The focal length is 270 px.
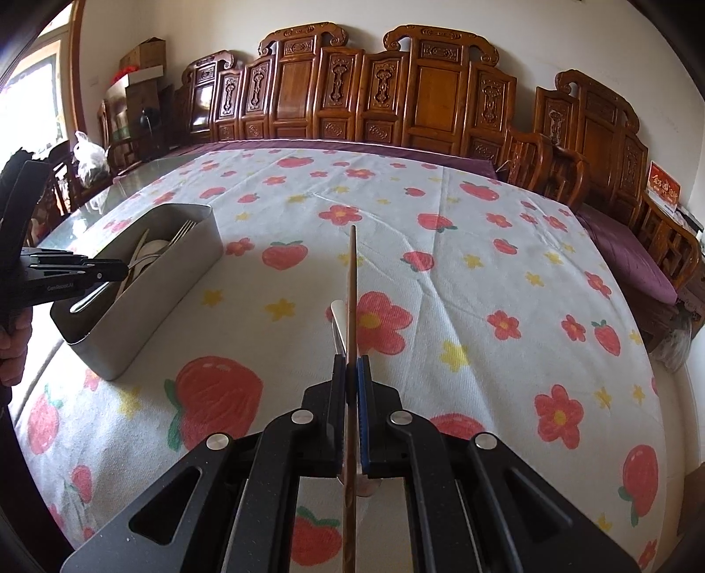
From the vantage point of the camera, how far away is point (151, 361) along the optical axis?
0.602ft

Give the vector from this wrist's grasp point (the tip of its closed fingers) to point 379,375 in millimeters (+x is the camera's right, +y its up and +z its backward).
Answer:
(19, -19, -58)

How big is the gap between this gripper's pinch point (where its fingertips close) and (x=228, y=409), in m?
0.10

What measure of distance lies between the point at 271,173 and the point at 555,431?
576 mm

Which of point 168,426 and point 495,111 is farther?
point 495,111

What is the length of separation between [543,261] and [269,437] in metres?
0.37

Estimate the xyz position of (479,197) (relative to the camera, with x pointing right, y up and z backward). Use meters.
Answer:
(0.230, 0.178, -0.424)

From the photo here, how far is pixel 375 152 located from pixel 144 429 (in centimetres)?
108.7

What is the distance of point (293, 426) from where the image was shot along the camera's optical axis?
0.239 feet

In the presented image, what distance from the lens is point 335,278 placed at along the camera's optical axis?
0.853 feet

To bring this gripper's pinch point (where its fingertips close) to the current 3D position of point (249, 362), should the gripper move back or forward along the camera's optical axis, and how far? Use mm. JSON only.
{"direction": "forward", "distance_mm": 63}

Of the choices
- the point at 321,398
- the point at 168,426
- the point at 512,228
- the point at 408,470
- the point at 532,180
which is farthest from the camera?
the point at 532,180

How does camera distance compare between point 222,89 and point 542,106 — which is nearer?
point 542,106

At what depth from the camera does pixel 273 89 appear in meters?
1.10

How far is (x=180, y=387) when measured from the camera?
171 mm

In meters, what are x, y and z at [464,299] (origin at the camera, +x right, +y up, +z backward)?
(0.108, -0.001, -0.243)

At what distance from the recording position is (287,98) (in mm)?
1112

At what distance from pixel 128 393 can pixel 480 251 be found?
1.302ft

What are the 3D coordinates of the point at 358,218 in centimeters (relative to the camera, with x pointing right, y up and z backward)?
(0.9, 10.2, -34.3)

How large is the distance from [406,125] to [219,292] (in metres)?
1.16

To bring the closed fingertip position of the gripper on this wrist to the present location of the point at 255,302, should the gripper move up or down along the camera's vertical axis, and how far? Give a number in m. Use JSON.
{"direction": "up", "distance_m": 0.032}

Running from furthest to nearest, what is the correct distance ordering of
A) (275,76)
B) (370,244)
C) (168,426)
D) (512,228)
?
(275,76) → (512,228) → (370,244) → (168,426)

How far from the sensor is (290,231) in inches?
12.65

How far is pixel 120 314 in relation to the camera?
0.16 metres

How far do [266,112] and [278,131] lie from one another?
14.9 cm

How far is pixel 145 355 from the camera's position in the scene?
0.19 m
